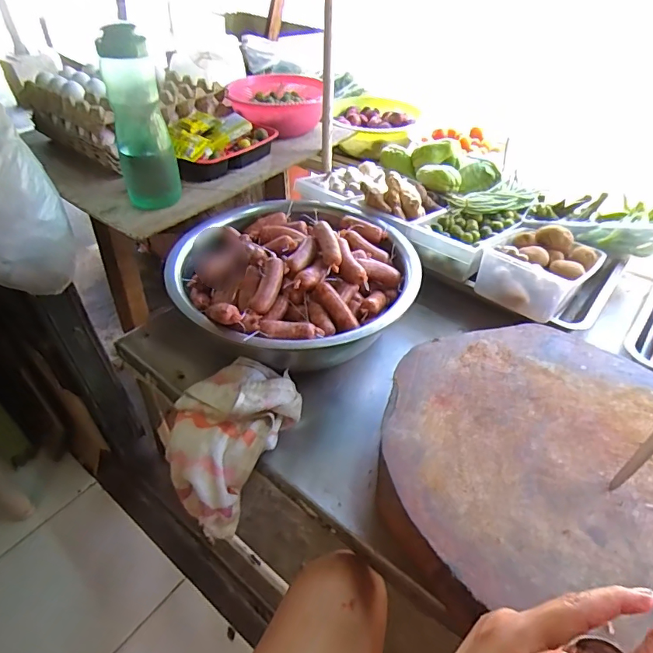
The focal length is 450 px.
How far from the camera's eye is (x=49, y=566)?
44.77 inches

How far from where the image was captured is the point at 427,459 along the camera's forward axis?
1.549 feet

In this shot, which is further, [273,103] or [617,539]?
[273,103]

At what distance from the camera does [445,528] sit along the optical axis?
41.9cm

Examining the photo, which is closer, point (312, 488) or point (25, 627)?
point (312, 488)

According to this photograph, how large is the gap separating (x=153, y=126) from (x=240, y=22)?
76.5cm

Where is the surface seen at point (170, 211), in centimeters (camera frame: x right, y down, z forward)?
(-25.7, -19.0, 74.5)

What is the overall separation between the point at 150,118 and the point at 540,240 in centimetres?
67.3

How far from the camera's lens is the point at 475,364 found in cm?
57.8

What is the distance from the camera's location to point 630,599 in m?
0.259

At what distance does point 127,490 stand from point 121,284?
60.4cm

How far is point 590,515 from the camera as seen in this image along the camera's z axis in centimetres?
43.3

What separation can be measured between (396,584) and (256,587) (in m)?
0.758

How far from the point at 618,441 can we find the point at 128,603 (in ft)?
3.942

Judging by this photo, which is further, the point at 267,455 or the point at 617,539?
the point at 267,455

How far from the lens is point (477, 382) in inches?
21.97

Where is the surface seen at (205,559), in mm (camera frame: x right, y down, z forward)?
(-296, 570, 1108)

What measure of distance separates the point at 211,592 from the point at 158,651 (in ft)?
0.500

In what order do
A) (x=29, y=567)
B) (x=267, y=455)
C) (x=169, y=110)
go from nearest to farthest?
(x=267, y=455) < (x=169, y=110) < (x=29, y=567)

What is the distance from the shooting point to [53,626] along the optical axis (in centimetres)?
109.0

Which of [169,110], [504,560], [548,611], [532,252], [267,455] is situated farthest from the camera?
[169,110]

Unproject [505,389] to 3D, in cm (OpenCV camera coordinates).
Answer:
(21.9, 7.6, 55.2)

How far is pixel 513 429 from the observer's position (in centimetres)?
50.7
